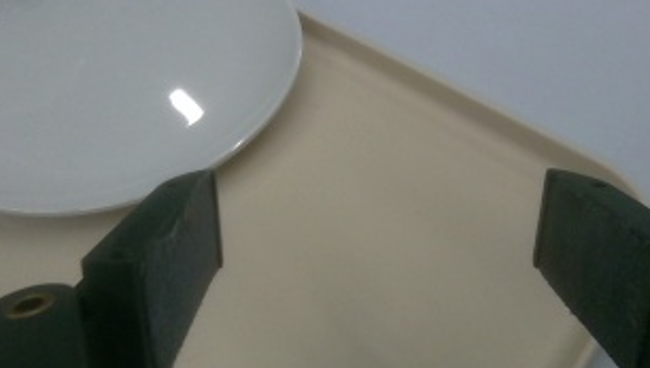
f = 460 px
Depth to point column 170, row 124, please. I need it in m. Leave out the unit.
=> 0.267
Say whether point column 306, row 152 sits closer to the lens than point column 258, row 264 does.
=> No.
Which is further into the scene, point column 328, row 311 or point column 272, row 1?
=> point column 272, row 1
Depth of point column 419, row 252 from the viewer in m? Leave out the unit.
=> 0.212
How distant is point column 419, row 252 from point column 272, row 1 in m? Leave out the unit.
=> 0.195
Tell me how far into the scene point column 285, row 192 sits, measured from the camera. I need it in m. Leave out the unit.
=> 0.237
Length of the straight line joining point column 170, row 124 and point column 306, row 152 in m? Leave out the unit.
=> 0.082
